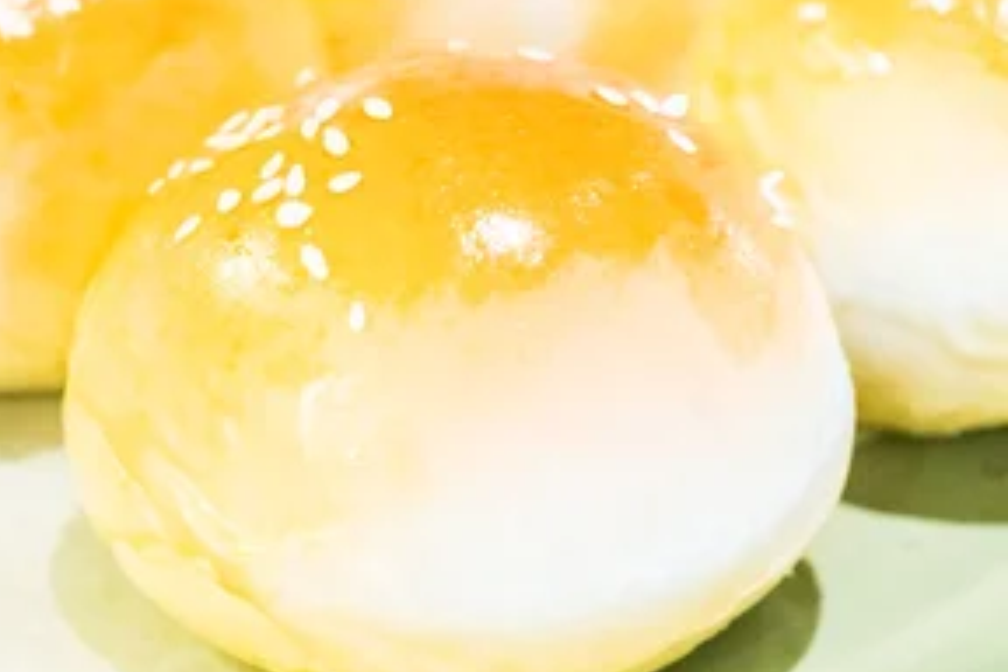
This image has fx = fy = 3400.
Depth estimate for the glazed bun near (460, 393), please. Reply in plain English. The camera is 31 centimetres from the glazed bun near (460, 393).
